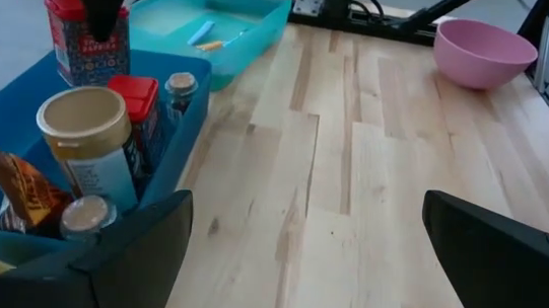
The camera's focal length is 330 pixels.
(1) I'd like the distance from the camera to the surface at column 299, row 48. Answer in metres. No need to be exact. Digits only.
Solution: 0.58
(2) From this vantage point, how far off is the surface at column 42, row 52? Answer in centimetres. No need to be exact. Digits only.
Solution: 218
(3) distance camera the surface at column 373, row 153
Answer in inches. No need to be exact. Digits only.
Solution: 16
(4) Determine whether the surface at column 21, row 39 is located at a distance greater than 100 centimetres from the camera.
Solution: Yes
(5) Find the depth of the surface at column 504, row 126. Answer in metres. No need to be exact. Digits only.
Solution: 0.47
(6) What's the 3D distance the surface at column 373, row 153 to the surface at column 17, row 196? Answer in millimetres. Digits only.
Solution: 344
